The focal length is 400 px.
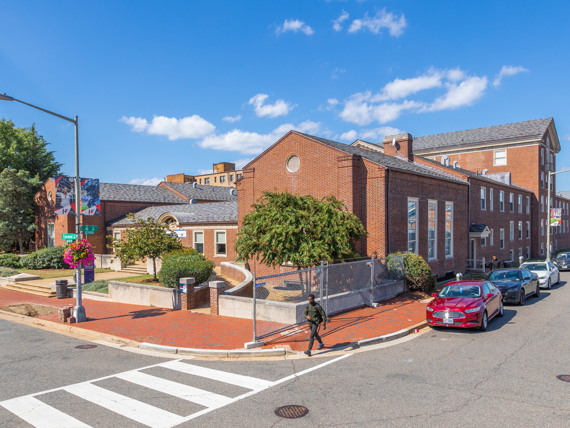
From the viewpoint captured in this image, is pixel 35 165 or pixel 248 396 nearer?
pixel 248 396

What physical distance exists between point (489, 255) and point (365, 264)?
65.2 feet

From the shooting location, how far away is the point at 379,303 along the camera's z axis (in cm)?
1611

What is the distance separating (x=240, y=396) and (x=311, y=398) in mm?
1323

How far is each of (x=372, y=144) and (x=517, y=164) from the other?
67.9 feet

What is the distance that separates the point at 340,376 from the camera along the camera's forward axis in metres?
8.41

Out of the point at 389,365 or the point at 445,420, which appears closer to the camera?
the point at 445,420

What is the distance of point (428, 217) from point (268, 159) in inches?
381

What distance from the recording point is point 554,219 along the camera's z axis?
107ft

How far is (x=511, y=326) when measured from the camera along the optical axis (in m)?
12.7

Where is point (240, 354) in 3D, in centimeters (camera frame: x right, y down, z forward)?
(-114, 360, 1029)

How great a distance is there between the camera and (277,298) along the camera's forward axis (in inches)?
651

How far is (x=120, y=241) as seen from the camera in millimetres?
21594

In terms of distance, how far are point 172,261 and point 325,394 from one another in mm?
12149

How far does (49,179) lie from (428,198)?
35.1 meters

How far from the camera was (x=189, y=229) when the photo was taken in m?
30.9

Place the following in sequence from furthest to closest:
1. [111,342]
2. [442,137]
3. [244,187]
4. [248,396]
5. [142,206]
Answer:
[442,137] > [142,206] > [244,187] > [111,342] > [248,396]

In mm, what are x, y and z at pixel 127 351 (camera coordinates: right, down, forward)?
(-4296, 3755, 11029)

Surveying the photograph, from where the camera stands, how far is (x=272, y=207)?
15945 millimetres

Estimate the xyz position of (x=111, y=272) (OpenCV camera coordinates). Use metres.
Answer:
(-12.30, 4.19, 28.77)

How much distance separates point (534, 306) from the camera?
640 inches

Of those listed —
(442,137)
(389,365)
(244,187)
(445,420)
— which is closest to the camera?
(445,420)

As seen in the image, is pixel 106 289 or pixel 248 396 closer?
pixel 248 396
